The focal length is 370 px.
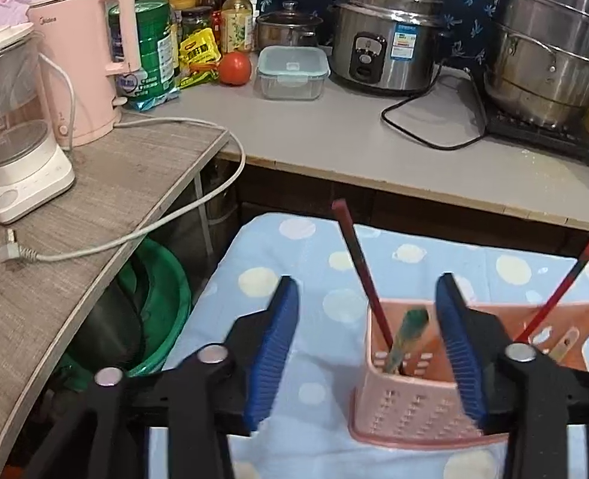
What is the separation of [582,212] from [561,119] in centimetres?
22.4

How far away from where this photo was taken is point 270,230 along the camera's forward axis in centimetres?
50.5

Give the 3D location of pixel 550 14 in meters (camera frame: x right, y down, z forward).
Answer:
(0.441, -0.391, 0.441)

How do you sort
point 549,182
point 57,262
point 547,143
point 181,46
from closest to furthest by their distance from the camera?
1. point 57,262
2. point 549,182
3. point 547,143
4. point 181,46

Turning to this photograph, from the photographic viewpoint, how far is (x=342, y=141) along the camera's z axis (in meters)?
0.600

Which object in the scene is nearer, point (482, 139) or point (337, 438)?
point (337, 438)

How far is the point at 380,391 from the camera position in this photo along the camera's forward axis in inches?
8.56

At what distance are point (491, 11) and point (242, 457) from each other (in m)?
1.095

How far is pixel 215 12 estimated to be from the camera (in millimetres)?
818

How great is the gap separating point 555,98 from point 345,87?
46.2 cm

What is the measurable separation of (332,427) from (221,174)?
54.9 cm

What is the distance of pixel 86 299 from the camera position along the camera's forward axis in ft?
1.073

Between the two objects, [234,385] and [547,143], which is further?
[547,143]

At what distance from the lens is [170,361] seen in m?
0.363

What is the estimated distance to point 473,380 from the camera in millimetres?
74

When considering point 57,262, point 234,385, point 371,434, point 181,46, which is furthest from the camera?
point 181,46

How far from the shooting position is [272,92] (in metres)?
0.696

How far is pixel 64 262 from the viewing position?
1.160 feet

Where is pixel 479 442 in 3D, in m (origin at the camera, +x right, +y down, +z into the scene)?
(0.158, 0.198, 0.274)

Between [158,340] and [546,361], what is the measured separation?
26.83 inches

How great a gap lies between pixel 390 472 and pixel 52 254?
0.405 m

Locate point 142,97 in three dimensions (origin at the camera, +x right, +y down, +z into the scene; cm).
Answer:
(-31.1, -26.2, 64.4)

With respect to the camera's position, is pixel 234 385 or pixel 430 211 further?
pixel 430 211
